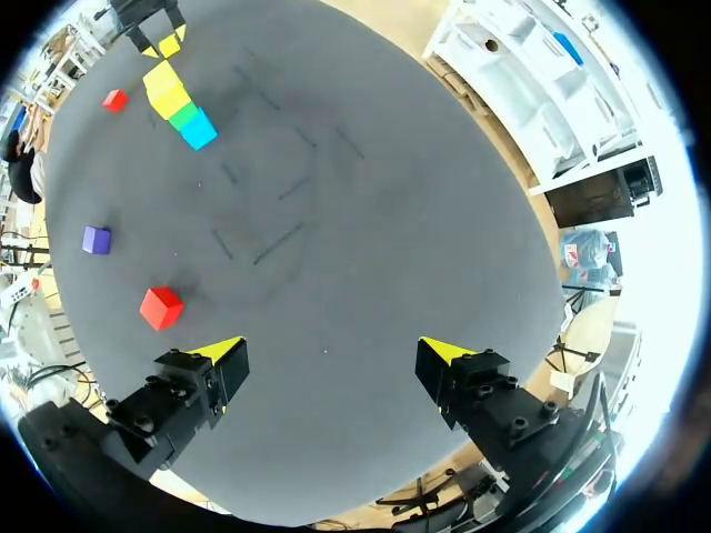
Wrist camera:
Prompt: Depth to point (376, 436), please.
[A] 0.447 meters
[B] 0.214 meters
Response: B

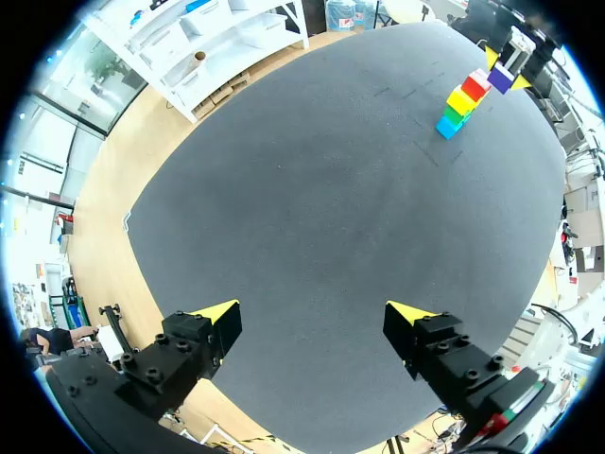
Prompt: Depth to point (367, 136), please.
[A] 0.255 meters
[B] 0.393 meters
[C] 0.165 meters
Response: A

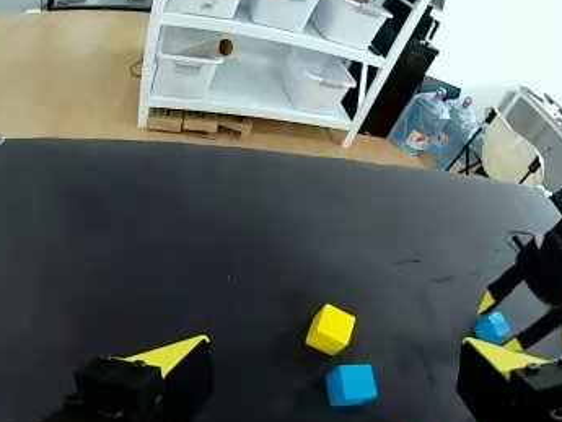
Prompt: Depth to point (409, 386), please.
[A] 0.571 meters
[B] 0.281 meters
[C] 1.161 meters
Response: B

